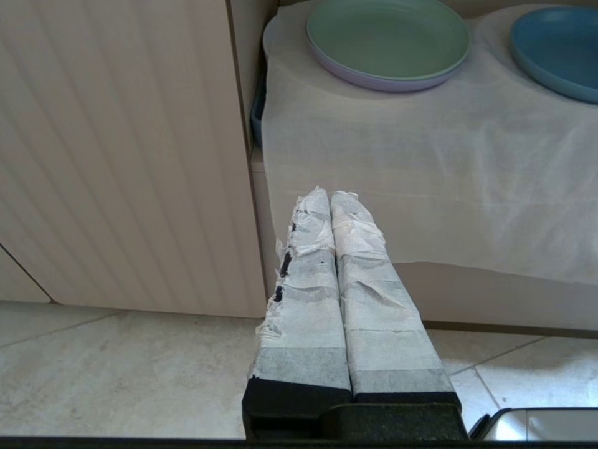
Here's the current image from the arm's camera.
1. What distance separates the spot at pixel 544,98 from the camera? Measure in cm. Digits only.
44.7
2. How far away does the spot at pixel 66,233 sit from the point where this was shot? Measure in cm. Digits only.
57.0
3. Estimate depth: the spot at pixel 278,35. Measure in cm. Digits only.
50.7
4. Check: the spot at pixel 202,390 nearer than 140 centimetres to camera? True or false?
True.
